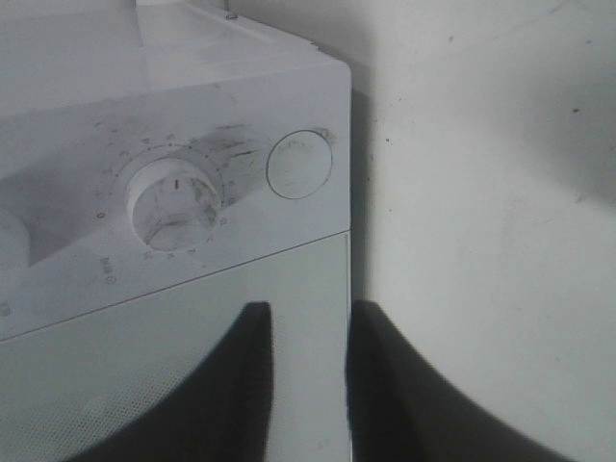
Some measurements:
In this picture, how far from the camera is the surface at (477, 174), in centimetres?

19.1 cm

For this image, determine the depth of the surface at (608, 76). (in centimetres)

13.5 cm

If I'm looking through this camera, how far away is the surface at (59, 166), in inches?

7.3 in

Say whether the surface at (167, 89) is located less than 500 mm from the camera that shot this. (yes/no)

yes

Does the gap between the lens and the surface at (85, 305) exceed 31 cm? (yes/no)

no

